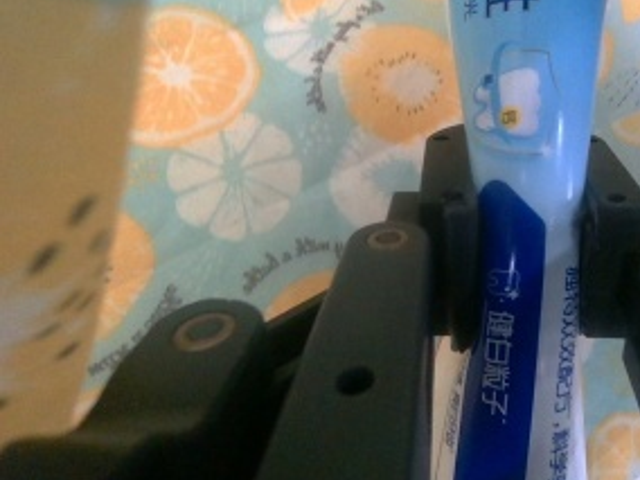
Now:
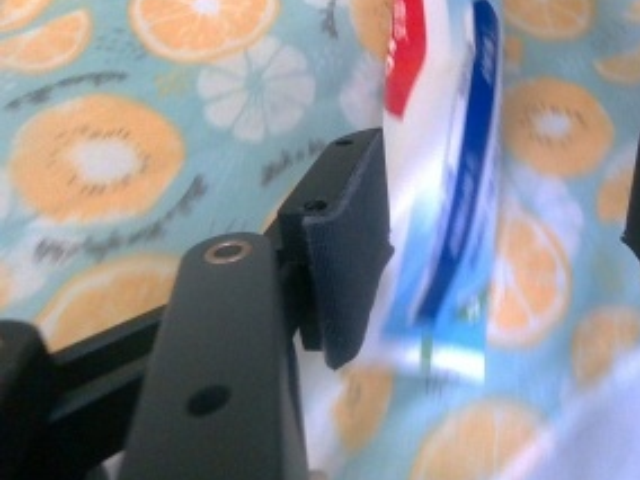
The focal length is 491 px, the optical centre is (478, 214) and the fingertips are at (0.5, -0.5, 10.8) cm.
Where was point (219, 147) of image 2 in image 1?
[194, 250]
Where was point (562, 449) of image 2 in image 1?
out of view
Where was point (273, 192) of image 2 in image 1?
[261, 297]
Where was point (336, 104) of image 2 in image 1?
[326, 193]
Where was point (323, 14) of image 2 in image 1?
[309, 84]
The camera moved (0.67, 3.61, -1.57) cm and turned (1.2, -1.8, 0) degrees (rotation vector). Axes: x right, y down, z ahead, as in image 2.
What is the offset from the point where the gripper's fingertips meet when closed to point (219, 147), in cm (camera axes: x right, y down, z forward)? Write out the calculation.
Same point in image 1: (194, 250)
Lens distortion: small
Without the rotation = (194, 250) rotated by (-1.2, 1.8, 0) degrees = (214, 260)
Shift in y = 260 - 147 = 113 px
Pixels from centre = 260 - 214 = 46 px
Depth = (focal length × move down - pixels from centre × move ahead) / shift = (491 × 3.61 - 46 × (-1.57)) / 113 = (1772.51 - (-72.22)) / 113 = 1844.73 / 113 = 16.3 cm
Right of the camera = (x - centre x) × depth / focal length = (219 - 478) × 16.3 / 491 = -8.6 cm
Down from the camera = (y - centre y) × depth / focal length = (147 - 214) × 16.3 / 491 = -2.2 cm
From the fingertips = (right, down, depth) - fingertips = (-8.6, -2.2, 16.3) - (0.5, -0.5, 10.8) = (-9.1, -1.7, 5.5) cm
Between the fingers? no
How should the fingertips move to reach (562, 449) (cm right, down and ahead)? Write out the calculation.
Same point in image 1: out of view, so can't triangulate
Estimated depth ≈ 15.7 cm
Right of the camera = (x - centre x) × depth / focal length = (562 - 478) × 15.7 / 491 = 2.7 cm
Down from the camera = (y - centre y) × depth / focal length = (449 - 214) × 15.7 / 491 = 7.5 cm
From the fingertips = (right, down, depth) - fingertips = (2.7, 7.5, 15.7) - (0.5, -0.5, 10.8) = (2.2, 8.0, 4.9) cm
Between the fingers? no
